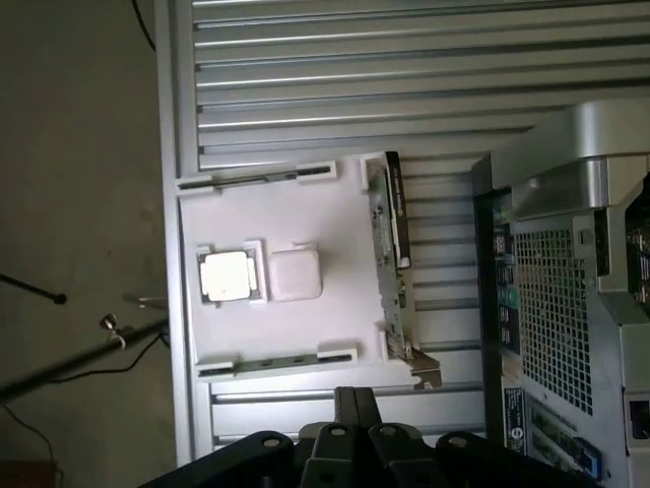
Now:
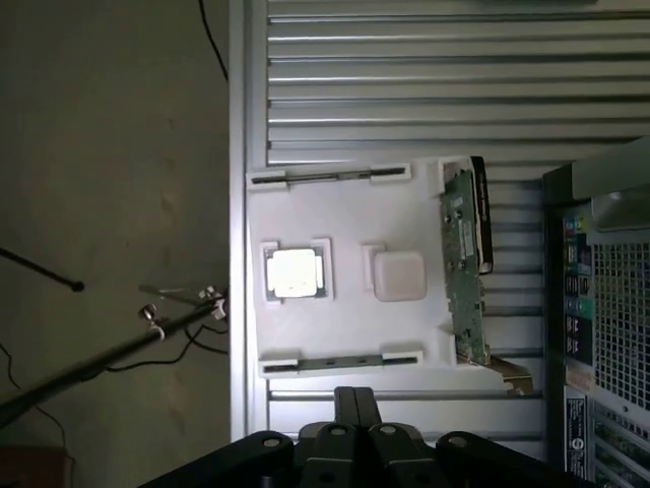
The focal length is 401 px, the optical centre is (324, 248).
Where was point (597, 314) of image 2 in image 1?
[522, 304]
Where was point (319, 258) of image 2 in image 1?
[251, 260]
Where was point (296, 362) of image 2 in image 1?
[231, 365]
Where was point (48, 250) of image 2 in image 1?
[28, 264]
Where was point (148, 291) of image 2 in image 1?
[130, 300]
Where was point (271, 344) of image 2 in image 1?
[209, 347]
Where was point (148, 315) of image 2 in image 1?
[109, 325]
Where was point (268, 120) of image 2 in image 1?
[198, 125]
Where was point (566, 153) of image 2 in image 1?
[494, 143]
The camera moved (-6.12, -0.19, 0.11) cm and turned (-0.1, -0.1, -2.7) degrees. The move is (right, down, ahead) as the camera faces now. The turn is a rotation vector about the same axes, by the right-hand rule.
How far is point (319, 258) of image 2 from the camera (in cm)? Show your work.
Same point in image 1: (251, 260)
Lens distortion: small
With the camera's turn undone = (251, 260) rotated by (0.1, 0.1, 2.7) degrees = (251, 256)
Parallax in x = 251 - 319 = -68 px
Pixels from centre = 251 - 324 = -73 px
Depth = (focal length * move right - pixels from centre * move ahead) / parallax = (401 * (-6.12) - (-73) * 0.11) / (-68) = (-2454.12 - (-8.03)) / (-68) = -2446.09 / (-68) = 36.0 cm
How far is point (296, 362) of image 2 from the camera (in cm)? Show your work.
Same point in image 1: (231, 365)
Lens distortion: small
With the camera's turn undone = (231, 365) rotated by (0.1, 0.1, 2.7) degrees = (226, 360)
Parallax in x = 226 - 296 = -70 px
Pixels from centre = 226 - 324 = -98 px
Depth = (focal length * move right - pixels from centre * move ahead) / parallax = (401 * (-6.12) - (-98) * 0.11) / (-70) = (-2454.12 - (-10.78)) / (-70) = -2443.34 / (-70) = 34.9 cm
